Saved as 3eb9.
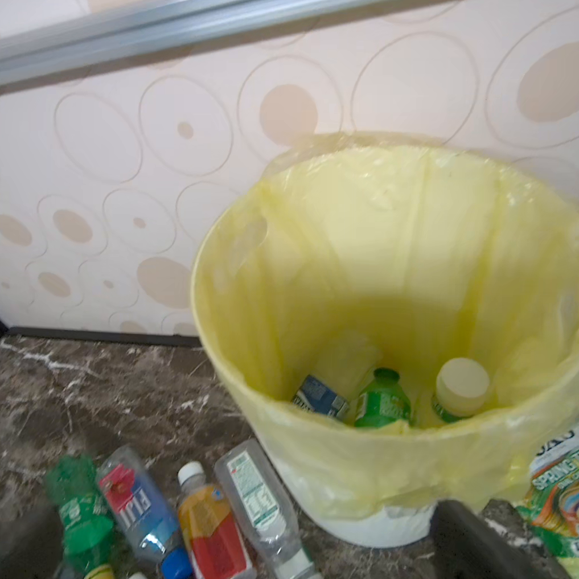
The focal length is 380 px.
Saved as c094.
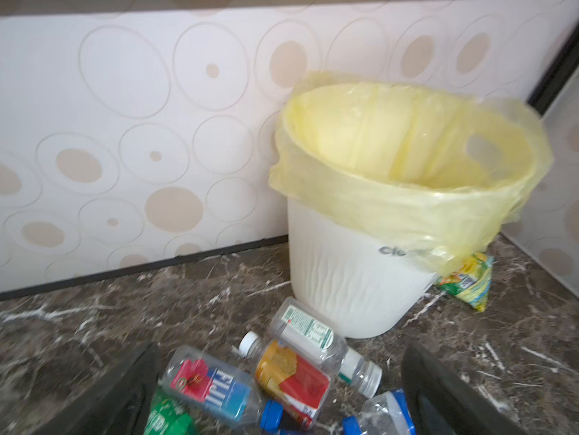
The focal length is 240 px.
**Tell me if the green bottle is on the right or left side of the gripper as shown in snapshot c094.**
left

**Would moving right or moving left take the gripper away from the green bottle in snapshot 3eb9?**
left

